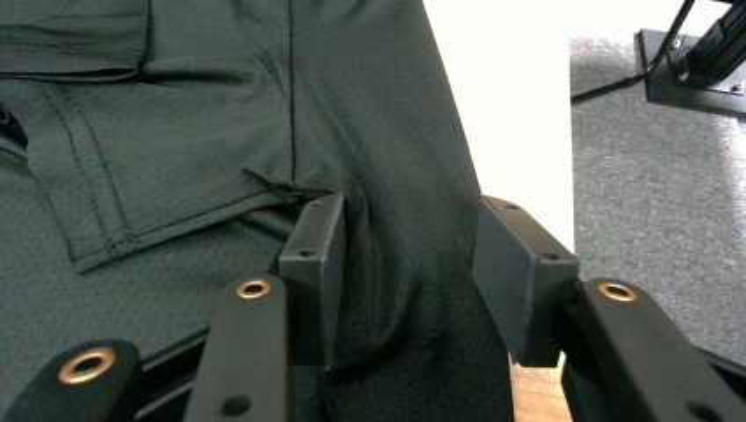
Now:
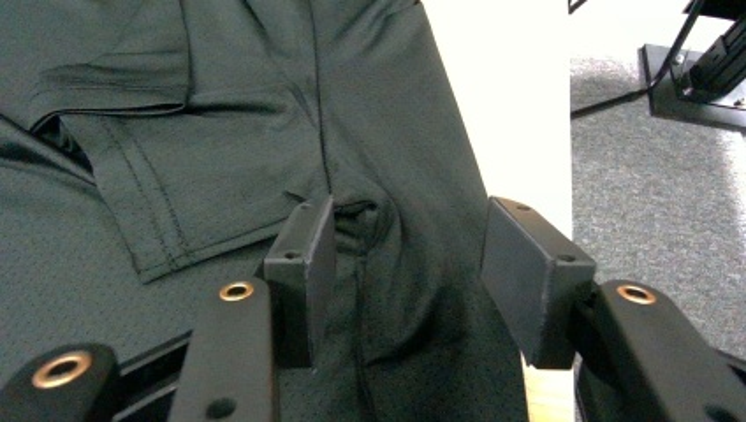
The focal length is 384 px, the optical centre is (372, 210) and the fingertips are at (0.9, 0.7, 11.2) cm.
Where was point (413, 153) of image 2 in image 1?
[393, 127]
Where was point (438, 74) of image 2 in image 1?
[427, 42]
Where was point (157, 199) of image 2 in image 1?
[98, 177]
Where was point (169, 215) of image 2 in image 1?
[111, 195]
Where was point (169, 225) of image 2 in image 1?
[111, 207]
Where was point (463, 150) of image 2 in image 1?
[451, 124]
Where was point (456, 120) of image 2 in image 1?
[444, 92]
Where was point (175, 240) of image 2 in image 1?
[116, 223]
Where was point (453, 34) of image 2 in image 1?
out of view
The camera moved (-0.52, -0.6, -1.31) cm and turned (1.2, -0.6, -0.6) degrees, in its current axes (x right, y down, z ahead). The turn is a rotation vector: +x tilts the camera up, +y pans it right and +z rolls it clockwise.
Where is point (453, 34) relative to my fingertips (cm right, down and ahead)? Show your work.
In image 1: out of view, so can't triangulate
Depth ≈ 19.5 cm
Right of the camera = (x − centre x) × depth / focal length = (453 − 372) × 19.5 / 384 = 4.1 cm
Down from the camera = (y − centre y) × depth / focal length = (34 − 210) × 19.5 / 384 = -8.9 cm
Offset = (right, down, depth) − fingertips = (4.1, -8.9, 19.5) − (0.9, 0.7, 11.2) = (3.2, -9.6, 8.3) cm
Would closing now pinch that exact spot? no
